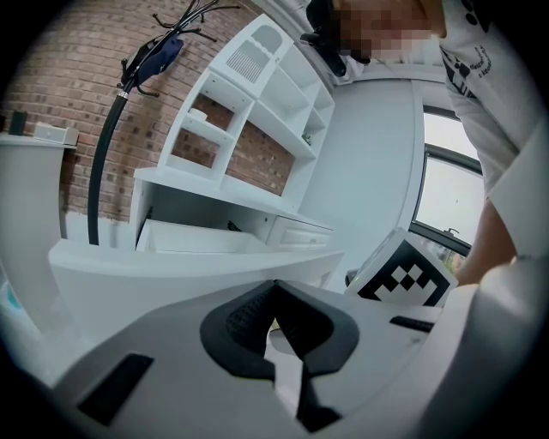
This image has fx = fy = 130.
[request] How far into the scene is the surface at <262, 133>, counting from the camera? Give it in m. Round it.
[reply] About 1.00 meters
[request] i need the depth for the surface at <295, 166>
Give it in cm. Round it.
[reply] About 124 centimeters
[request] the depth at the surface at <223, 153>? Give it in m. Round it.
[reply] About 0.66 meters
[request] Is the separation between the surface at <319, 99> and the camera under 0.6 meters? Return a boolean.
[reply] False
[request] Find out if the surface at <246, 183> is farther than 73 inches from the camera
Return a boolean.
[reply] False
